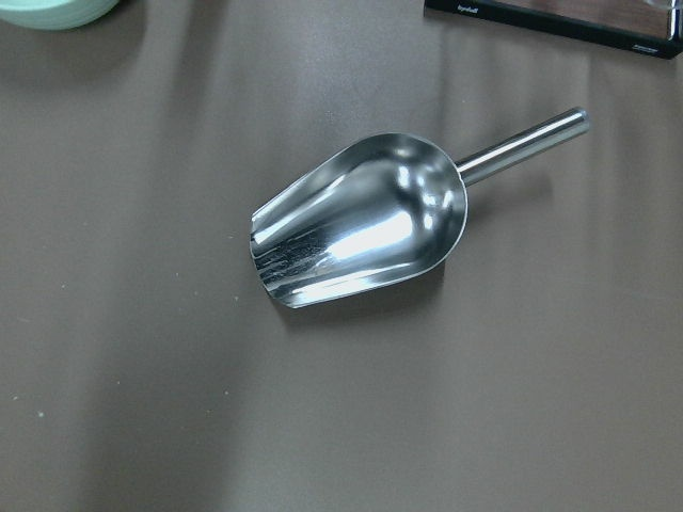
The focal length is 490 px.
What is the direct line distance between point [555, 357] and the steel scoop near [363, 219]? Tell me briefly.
Just about 17.1 centimetres.
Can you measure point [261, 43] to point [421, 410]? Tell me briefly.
~29.4 centimetres
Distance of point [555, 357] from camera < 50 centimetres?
Yes.
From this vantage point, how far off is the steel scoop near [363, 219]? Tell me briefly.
Roughly 33.8 centimetres from the viewpoint.
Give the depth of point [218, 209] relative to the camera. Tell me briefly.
It's 35.1 centimetres away.
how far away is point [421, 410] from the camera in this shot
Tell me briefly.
Estimated at 34.0 centimetres.
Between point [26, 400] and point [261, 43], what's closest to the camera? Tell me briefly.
The closer one is point [26, 400].
